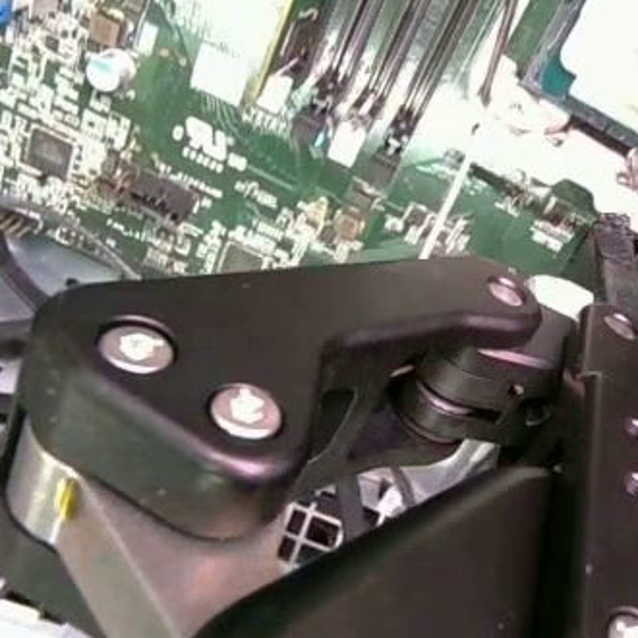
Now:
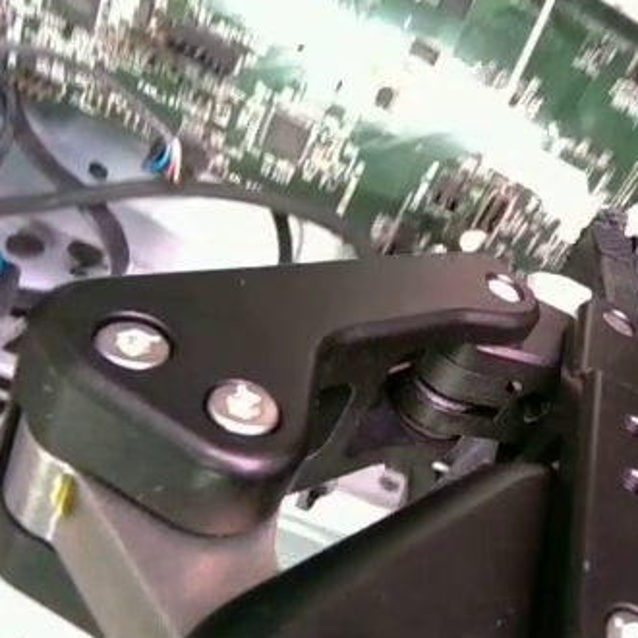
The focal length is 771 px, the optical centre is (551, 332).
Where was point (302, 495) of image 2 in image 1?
hidden
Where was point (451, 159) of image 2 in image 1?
hidden
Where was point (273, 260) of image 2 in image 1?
hidden
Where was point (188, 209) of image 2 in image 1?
hidden
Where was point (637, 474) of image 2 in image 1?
on the gripper
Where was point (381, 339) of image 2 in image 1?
on the gripper
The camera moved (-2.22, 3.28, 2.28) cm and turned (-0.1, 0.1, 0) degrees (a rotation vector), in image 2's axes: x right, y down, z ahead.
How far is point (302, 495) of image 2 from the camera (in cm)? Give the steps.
In image 1: hidden, so can't triangulate
Depth by eye ≈ 17.2 cm
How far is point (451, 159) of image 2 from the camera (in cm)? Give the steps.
In image 1: hidden, so can't triangulate
Depth by eye ≈ 21.2 cm
